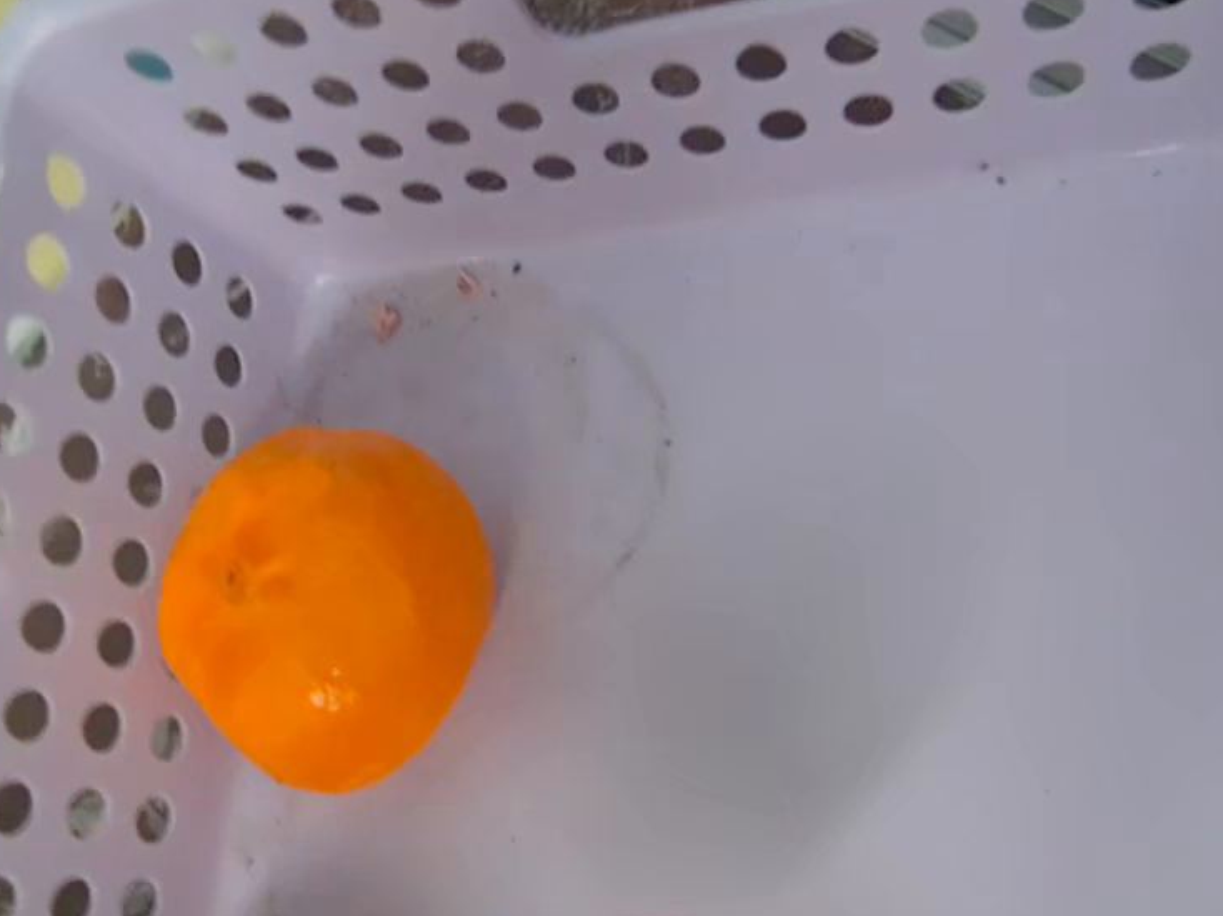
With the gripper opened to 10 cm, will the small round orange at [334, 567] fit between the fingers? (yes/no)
yes
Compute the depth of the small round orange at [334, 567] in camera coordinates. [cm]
Roughly 18.9 cm.
